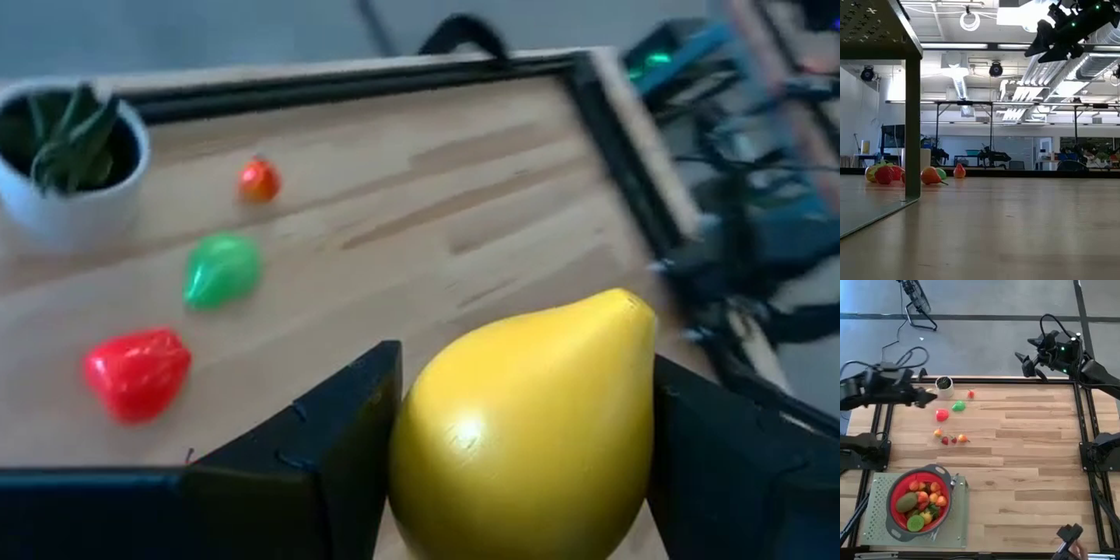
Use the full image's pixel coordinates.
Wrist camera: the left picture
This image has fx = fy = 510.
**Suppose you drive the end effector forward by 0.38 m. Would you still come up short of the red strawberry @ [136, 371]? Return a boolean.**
False

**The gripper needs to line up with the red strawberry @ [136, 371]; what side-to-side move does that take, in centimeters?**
Left 20.5 cm.

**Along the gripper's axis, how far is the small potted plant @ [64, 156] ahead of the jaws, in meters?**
~0.177 m.

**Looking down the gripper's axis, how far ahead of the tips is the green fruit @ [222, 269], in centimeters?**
~24.2 cm.

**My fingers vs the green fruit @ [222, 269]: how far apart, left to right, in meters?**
Left 0.180 m.

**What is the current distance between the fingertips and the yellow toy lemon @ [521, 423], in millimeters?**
~33 mm.

